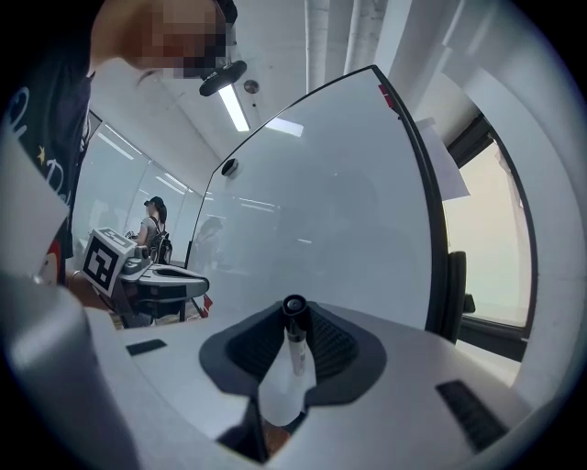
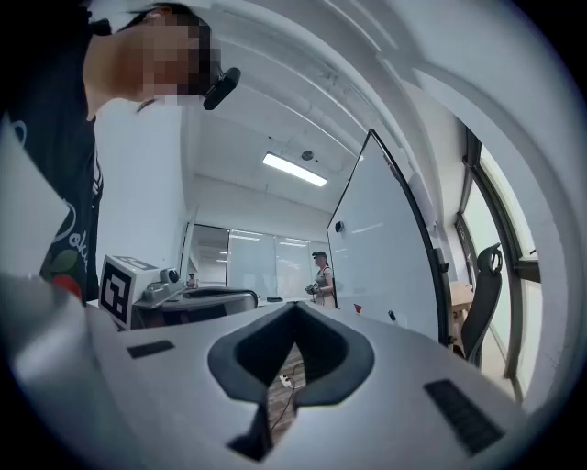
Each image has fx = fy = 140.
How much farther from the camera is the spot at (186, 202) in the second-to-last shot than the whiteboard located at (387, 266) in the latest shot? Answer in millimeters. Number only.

2134

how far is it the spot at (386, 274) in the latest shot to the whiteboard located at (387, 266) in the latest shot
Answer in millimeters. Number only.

37

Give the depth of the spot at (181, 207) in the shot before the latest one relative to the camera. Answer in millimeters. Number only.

2562

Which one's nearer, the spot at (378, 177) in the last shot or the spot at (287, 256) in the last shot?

spot at (378, 177) in the last shot

